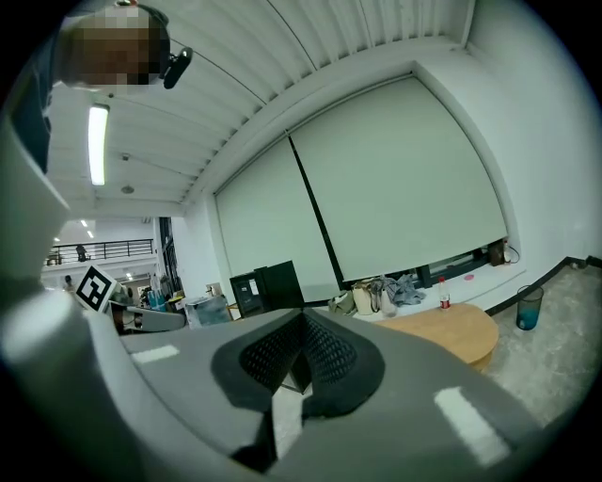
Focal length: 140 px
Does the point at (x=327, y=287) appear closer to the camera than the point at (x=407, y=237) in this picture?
no
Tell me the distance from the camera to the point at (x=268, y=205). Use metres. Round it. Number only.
1.8
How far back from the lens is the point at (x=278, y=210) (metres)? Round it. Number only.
1.7
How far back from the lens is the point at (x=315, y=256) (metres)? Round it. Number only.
1.5
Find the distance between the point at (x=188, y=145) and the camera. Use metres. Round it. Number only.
1.5
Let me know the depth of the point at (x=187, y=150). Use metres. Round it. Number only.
1.5
